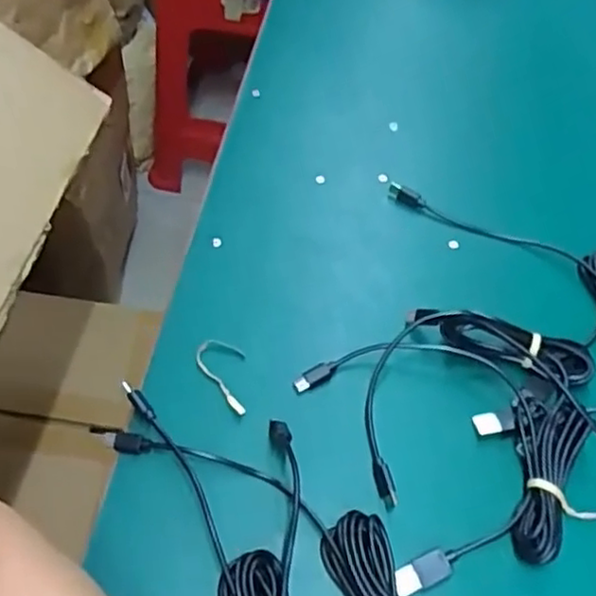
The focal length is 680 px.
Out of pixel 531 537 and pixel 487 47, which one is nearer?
pixel 531 537

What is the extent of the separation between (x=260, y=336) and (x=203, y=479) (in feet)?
0.311

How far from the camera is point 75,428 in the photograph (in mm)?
909

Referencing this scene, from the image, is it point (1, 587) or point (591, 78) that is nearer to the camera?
point (1, 587)

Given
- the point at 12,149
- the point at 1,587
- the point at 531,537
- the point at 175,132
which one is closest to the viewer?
the point at 1,587

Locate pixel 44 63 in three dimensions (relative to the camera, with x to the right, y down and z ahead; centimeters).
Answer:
(-22.7, -21.0, 59.1)

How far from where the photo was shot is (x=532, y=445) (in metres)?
0.392

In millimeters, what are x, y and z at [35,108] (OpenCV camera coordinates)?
(-220, -159, 554)

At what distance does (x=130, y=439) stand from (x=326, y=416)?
0.374ft

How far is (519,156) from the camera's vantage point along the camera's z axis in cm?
52.4

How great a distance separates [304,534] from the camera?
14.07 inches

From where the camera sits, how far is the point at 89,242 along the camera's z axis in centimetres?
107.4

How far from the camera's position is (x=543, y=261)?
1.530ft

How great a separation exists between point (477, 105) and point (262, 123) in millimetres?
170

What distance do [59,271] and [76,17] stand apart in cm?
36.4

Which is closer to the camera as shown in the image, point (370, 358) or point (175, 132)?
point (370, 358)

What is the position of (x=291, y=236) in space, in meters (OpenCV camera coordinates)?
(-0.005, -0.044, 0.474)

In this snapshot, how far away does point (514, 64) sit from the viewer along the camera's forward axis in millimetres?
551

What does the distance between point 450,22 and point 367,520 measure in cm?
42.2

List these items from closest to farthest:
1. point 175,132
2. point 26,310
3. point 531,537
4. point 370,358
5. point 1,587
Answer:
point 1,587, point 531,537, point 370,358, point 26,310, point 175,132

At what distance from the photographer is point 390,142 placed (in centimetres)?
51.9

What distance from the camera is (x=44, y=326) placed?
0.929 metres

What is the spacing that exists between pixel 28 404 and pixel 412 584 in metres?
0.690
